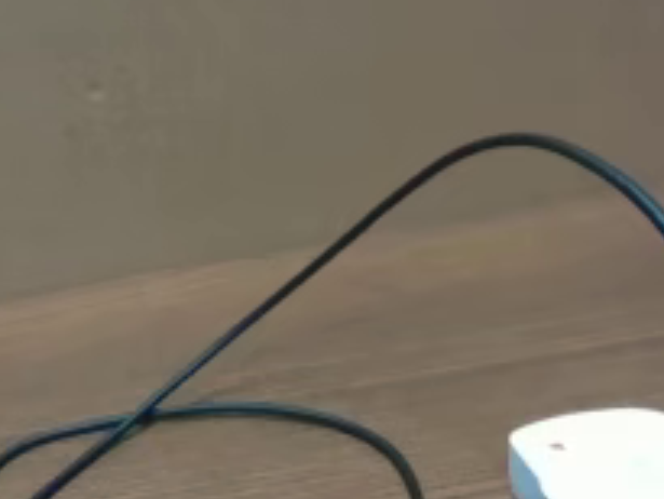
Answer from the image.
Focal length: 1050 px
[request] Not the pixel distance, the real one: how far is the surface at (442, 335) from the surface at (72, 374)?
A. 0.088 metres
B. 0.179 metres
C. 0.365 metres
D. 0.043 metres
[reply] B
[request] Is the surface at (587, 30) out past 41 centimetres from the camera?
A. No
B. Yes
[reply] B
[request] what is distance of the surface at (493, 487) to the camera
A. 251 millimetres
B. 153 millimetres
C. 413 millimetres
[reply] C
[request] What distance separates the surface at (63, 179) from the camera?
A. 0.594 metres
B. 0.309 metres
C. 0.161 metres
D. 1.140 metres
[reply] A
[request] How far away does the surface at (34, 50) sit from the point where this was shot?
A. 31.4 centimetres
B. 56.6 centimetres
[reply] B
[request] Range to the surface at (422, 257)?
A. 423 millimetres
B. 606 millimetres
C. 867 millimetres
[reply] B
